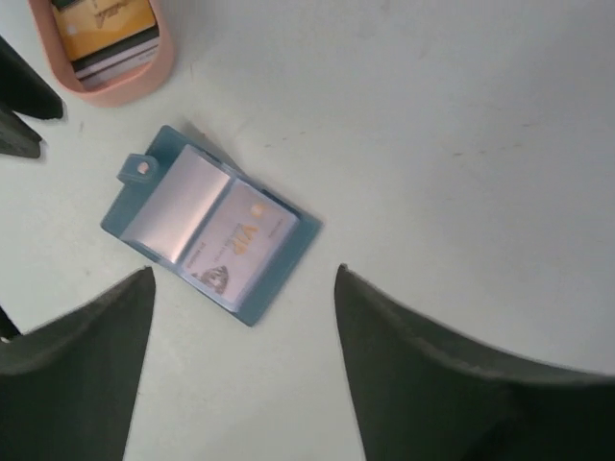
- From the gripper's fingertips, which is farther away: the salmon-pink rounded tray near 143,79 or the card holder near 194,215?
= salmon-pink rounded tray
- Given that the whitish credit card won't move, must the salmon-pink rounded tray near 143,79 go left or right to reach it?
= right
